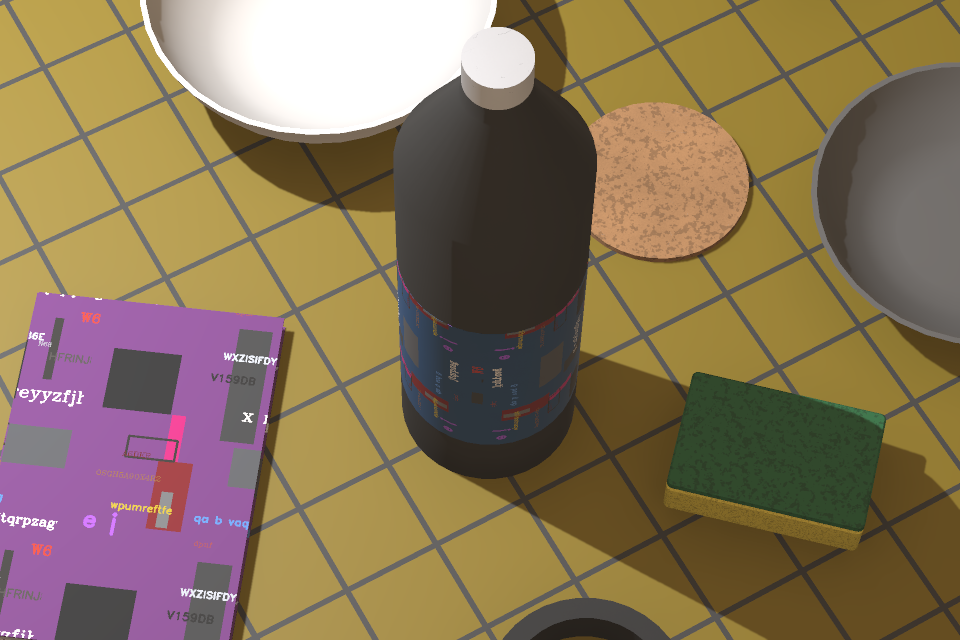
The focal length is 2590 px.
What's nearer the camera in this picture, the bottle at (x=492, y=261) or the sponge at (x=775, y=461)?
a: the bottle
b: the sponge
a
What distance is the coaster at (x=665, y=182) from the camera at?
a: 2.76m
b: 0.34m
c: 0.69m
d: 1.38m
d
Length of the straight line joining the coaster at (x=665, y=182) and the sponge at (x=775, y=461)?
a: 0.12m
b: 0.18m
c: 0.08m
b
I need to know if the spot at pixel (x=140, y=434) is closer than 2.5m to the camera.
a: Yes
b: No
a
How far does the camera sit from the spot at pixel (x=502, y=378)?
a: 2.10m
b: 0.69m
c: 1.20m
c
Give the depth of the spot at pixel (x=319, y=97) relative to the camera.
a: 2.30m
b: 1.40m
b
